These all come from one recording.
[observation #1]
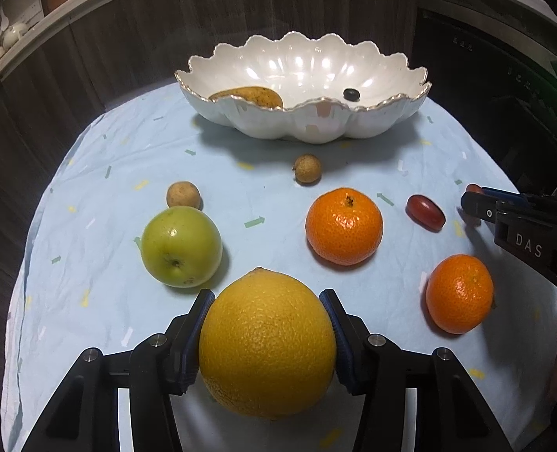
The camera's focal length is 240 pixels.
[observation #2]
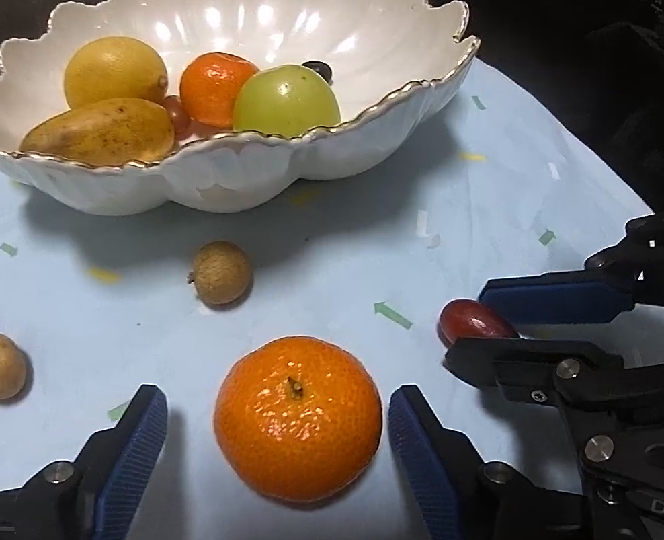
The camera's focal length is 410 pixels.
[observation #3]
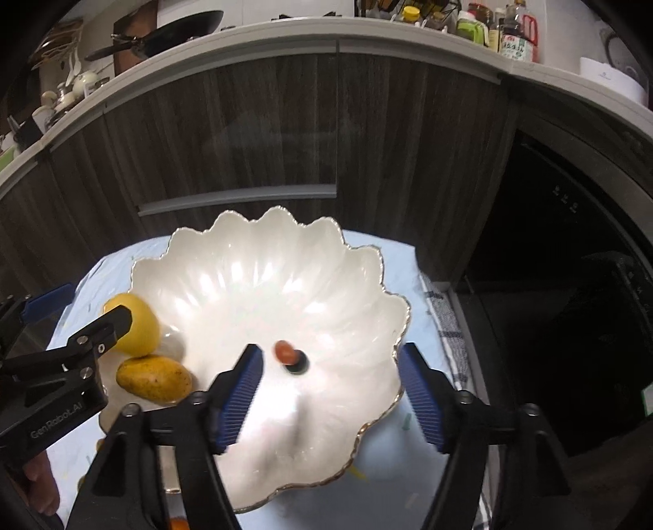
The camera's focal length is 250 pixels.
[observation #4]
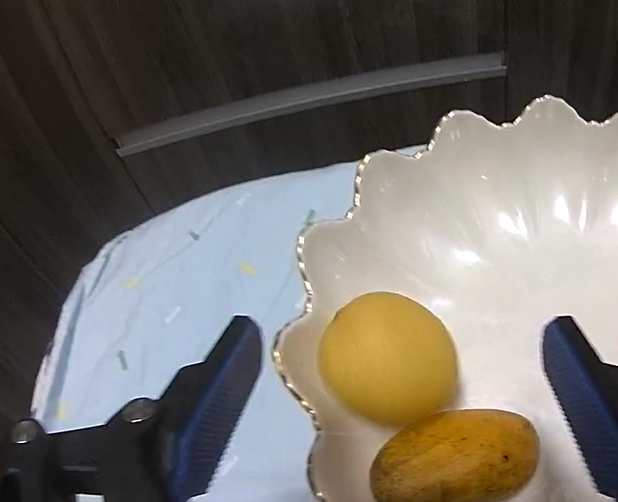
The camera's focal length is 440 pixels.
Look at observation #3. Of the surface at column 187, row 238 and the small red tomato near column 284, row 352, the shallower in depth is the small red tomato near column 284, row 352.
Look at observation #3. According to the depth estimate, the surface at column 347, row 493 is 5.6 inches from the camera.
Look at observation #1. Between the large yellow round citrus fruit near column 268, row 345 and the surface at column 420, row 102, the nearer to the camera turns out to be the large yellow round citrus fruit near column 268, row 345.
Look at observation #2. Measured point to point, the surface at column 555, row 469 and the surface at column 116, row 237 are 8.0 inches apart.
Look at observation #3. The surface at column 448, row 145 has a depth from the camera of 18.2 inches.
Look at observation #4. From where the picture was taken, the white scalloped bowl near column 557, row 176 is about 9.6 inches away.
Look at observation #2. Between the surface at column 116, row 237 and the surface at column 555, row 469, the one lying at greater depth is the surface at column 116, row 237.
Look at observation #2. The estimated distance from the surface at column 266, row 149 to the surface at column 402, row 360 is 3.3 inches.
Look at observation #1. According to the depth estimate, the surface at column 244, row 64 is 11.6 inches from the camera.
